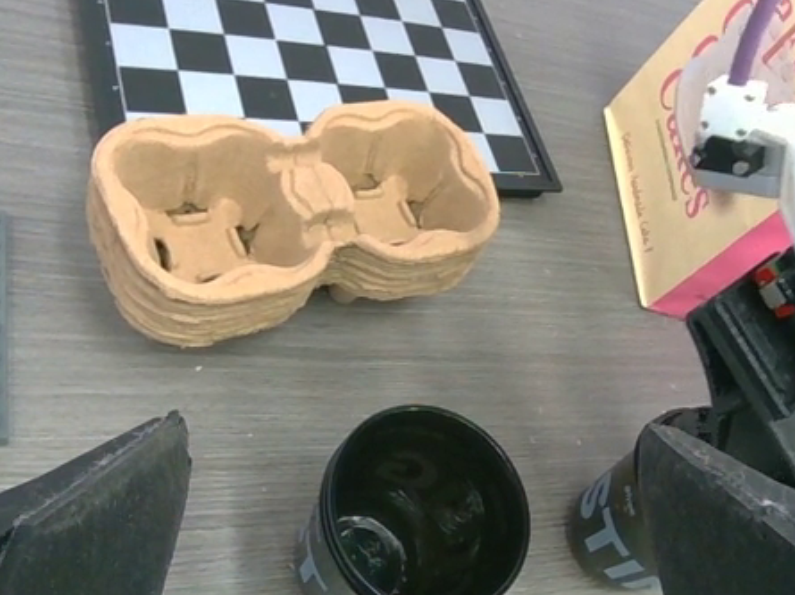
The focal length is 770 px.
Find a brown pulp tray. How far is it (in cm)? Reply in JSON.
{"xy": [249, 217], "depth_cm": 41.4}
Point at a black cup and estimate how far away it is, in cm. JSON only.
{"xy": [417, 531], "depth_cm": 38.5}
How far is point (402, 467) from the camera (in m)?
0.365
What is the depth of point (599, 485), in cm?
42.5
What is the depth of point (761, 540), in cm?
9.7
